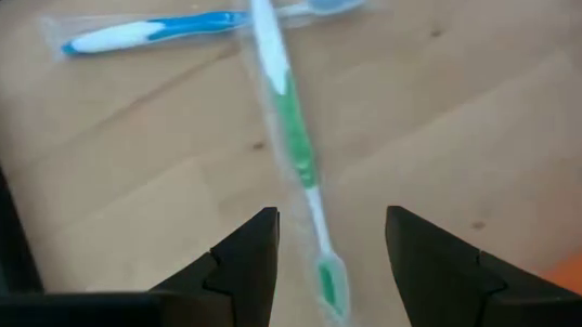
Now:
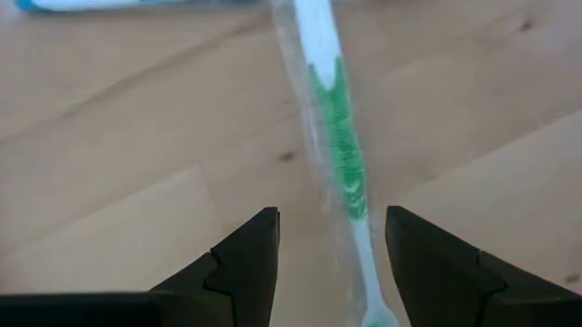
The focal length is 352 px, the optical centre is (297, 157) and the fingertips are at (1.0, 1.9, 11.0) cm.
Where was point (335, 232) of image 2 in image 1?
[292, 198]
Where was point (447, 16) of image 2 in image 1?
[373, 33]
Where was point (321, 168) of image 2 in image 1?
[278, 152]
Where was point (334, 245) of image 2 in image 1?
[293, 208]
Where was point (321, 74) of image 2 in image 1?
[276, 83]
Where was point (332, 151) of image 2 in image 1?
[286, 139]
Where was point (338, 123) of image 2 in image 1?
[290, 118]
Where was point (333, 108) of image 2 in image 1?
[286, 108]
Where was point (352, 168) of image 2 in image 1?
[302, 150]
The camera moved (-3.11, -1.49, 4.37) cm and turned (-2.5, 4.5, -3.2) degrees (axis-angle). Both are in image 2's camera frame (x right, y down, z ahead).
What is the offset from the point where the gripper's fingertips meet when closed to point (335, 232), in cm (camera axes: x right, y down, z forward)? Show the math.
Match in image 1: (292, 198)
Lens distortion: small
With the camera's turn undone = (292, 198) rotated by (2.5, -4.5, 3.2) degrees = (262, 182)
Shift in x = 262 - 335 = -73 px
Pixels from centre = 262 - 297 = -35 px
Depth = (focal length * move right - pixels from centre * move ahead) / shift = (352 * (-3.11) - (-35) * 4.37) / (-73) = (-1094.72 - (-152.95)) / (-73) = -941.77 / (-73) = 12.9 cm
Right of the camera = (x - centre x) * depth / focal length = (335 - 297) * 12.9 / 352 = 1.4 cm
Down from the camera = (y - centre y) * depth / focal length = (232 - 157) * 12.9 / 352 = 2.7 cm
From the fingertips = (right, down, depth) - fingertips = (1.4, 2.7, 12.9) - (1.0, 1.9, 11.0) = (0.4, 0.8, 1.9) cm
If I closed now, would that point be between the fingertips? maybe
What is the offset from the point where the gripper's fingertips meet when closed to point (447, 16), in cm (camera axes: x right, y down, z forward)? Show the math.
Match in image 1: (373, 33)
Lens distortion: small
With the camera's turn undone = (373, 33) rotated by (2.5, -4.5, 3.2) degrees = (353, 21)
Shift in x = 353 - 447 = -94 px
Pixels from centre = 353 - 297 = 56 px
Depth = (focal length * move right - pixels from centre * move ahead) / shift = (352 * (-3.11) - 56 * 4.37) / (-94) = (-1094.72 - 244.72) / (-94) = -1339.44 / (-94) = 14.2 cm
Right of the camera = (x - centre x) * depth / focal length = (447 - 297) * 14.2 / 352 = 6.1 cm
Down from the camera = (y - centre y) * depth / focal length = (16 - 157) * 14.2 / 352 = -5.7 cm
From the fingertips = (right, down, depth) - fingertips = (6.1, -5.7, 14.2) - (1.0, 1.9, 11.0) = (5.1, -7.6, 3.2) cm
If I closed now, would that point be between the fingertips? no
